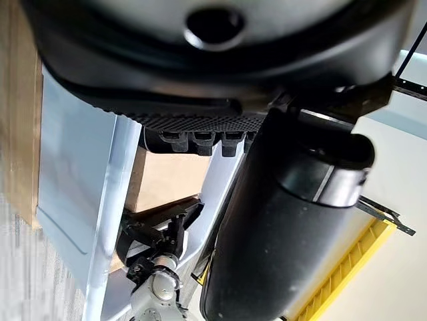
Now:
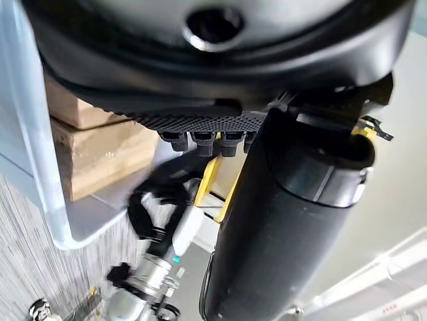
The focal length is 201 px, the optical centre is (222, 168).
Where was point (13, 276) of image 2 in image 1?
out of view
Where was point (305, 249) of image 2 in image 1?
on the gripper
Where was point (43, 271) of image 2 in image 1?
out of view
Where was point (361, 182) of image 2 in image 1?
on the gripper
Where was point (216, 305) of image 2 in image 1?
on the gripper
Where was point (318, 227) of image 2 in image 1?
on the gripper
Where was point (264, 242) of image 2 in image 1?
on the gripper
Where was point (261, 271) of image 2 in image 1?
on the gripper
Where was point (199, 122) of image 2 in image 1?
on the gripper
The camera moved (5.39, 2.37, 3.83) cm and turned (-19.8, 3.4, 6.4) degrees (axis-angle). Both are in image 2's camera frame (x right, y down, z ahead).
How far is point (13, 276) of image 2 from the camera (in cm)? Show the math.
In image 1: out of view, so can't triangulate
Depth: about 83.6 cm
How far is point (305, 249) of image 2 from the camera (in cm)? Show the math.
In image 1: it moves with the camera, so can't triangulate
Depth: about 6.6 cm
